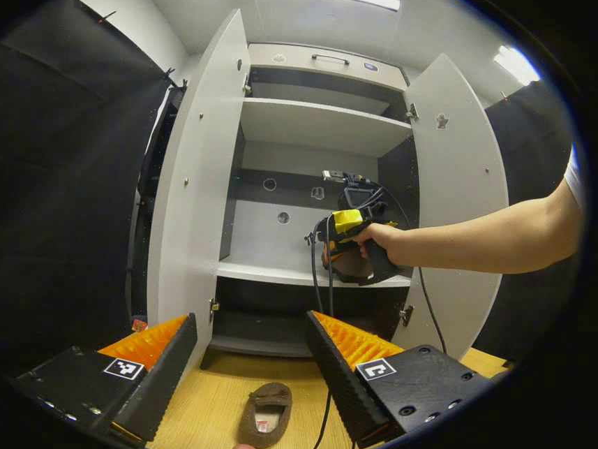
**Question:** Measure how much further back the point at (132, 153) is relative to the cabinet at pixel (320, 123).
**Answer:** about 9.9 inches

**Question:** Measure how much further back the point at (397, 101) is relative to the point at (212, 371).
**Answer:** about 6.4 inches

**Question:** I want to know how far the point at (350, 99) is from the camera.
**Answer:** about 25.5 inches

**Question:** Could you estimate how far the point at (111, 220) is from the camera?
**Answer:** about 29.6 inches

